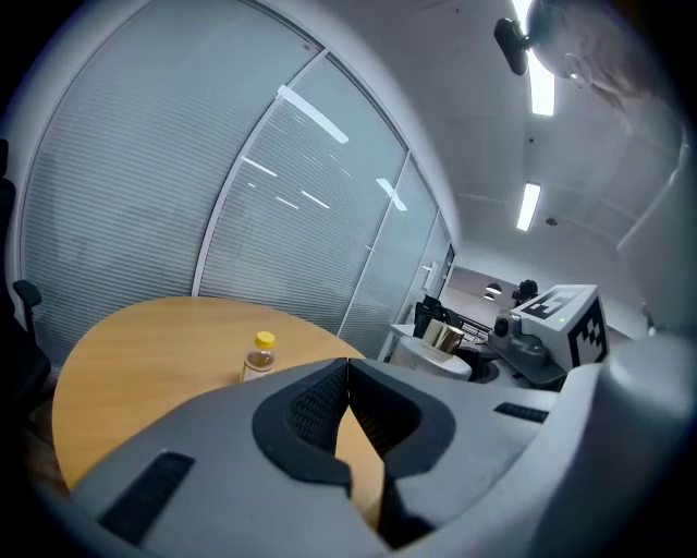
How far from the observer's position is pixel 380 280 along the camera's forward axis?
64.41 inches

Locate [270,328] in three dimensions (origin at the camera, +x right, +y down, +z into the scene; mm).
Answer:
(-336, 210, 668)

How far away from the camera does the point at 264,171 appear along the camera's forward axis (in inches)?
26.89

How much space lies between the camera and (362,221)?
4.022 ft

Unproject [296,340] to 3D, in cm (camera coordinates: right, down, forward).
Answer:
(-21.6, 25.7, 66.4)

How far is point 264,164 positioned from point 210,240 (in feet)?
1.483

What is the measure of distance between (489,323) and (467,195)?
3589mm

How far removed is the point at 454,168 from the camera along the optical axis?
7.163 feet

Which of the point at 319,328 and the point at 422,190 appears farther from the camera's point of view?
the point at 422,190

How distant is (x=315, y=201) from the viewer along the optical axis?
92.4 cm

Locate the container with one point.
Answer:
(441, 338)

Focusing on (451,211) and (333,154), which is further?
(451,211)

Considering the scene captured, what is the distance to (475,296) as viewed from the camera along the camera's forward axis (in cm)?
418.7

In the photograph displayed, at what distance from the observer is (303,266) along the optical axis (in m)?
1.016

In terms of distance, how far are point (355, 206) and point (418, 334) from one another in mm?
939

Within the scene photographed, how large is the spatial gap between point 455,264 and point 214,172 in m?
4.511

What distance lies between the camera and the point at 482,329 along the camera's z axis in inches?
141.61

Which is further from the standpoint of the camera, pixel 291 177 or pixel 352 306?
pixel 352 306
